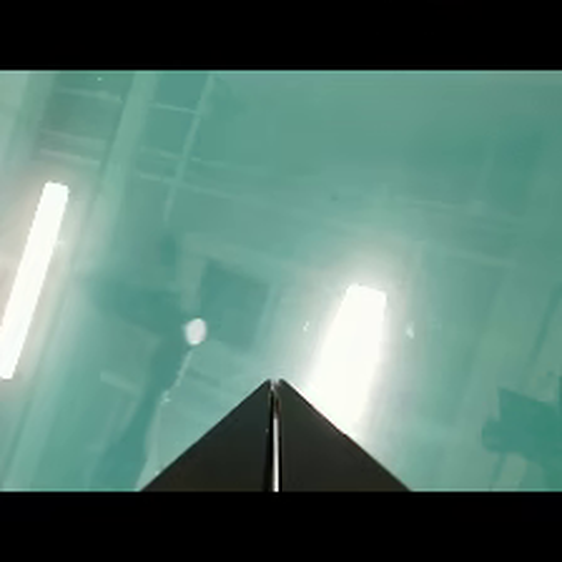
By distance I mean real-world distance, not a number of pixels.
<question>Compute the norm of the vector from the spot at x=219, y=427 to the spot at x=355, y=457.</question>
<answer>3.3cm.</answer>
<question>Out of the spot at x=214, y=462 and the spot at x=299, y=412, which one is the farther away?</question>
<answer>The spot at x=299, y=412.</answer>
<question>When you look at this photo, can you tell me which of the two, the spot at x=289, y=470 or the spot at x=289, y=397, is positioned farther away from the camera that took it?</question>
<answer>The spot at x=289, y=397.</answer>
